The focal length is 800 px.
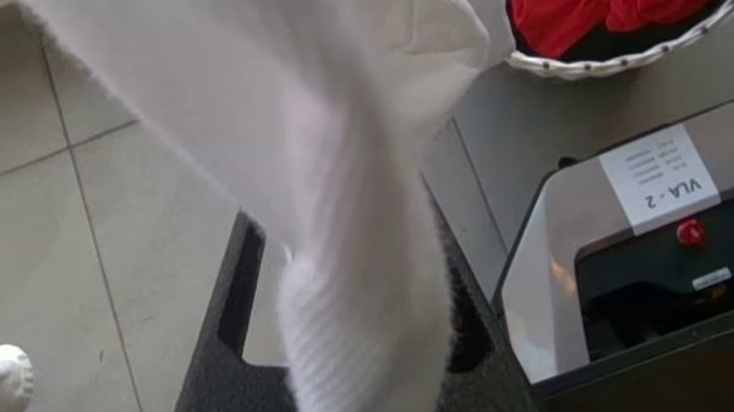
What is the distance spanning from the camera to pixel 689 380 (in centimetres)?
29.4

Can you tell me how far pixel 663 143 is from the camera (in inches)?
38.90

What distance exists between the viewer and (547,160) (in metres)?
1.242

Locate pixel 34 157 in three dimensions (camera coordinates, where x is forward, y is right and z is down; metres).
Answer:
(1.328, -0.584, -0.085)

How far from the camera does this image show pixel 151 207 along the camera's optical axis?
4.296 feet

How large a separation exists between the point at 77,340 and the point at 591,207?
0.847m

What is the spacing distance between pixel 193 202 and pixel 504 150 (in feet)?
1.655

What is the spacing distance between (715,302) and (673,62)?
426 millimetres

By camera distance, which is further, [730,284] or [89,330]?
[89,330]

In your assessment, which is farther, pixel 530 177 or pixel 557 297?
pixel 530 177

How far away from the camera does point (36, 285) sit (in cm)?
131.3

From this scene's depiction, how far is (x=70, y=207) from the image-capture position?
4.332 ft

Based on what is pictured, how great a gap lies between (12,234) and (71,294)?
153 mm

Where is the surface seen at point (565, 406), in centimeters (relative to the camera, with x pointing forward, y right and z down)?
(30.0, 7.0, 7.1)

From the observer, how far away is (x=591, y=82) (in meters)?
1.251

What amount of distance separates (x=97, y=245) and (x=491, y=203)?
65.2 cm

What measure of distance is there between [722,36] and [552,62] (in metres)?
0.454

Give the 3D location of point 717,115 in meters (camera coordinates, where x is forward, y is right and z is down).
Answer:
(0.985, 0.404, -0.108)

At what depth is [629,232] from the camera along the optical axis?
3.168ft

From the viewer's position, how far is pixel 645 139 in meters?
0.993
